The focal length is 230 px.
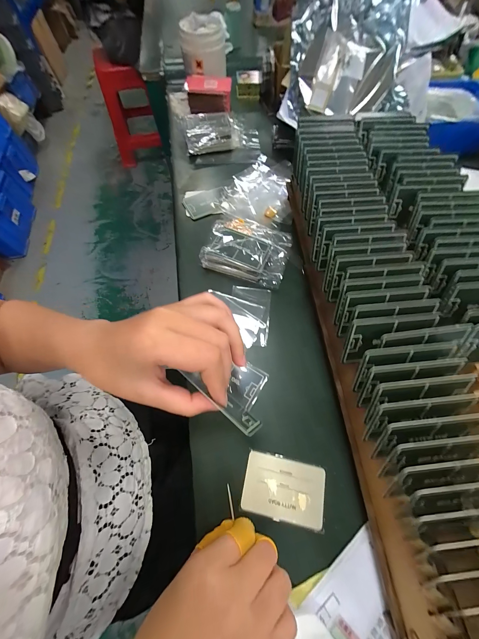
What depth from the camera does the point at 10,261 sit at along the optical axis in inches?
50.24

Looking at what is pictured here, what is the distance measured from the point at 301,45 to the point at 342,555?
2.593 ft

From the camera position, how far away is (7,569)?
163mm

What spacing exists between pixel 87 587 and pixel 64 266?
1.520 meters

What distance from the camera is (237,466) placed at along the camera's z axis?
0.826ft

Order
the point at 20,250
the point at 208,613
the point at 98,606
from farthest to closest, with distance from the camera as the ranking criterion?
the point at 20,250
the point at 98,606
the point at 208,613

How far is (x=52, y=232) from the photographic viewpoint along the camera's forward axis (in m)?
1.340

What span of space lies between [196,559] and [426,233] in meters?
0.366

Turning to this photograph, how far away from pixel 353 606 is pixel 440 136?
0.708m

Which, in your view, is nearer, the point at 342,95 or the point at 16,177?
the point at 342,95

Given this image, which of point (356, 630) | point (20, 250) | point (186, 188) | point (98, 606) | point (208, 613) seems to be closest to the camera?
point (208, 613)

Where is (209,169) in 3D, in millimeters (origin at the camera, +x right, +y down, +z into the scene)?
(-59, -297, 449)

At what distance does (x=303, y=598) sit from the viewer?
20.9cm

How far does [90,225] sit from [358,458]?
5.556ft

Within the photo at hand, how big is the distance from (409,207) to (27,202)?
1976mm

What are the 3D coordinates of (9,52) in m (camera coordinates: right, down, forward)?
(-1.509, -1.751, 1.489)

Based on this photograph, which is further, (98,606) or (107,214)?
(107,214)

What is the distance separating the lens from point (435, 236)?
0.800ft

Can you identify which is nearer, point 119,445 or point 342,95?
point 119,445

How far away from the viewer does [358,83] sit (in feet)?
1.385

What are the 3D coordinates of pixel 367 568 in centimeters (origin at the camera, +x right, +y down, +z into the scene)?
(12.3, 23.9, 21.8)

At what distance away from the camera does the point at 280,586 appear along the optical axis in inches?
6.71

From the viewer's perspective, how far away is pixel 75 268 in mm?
1339
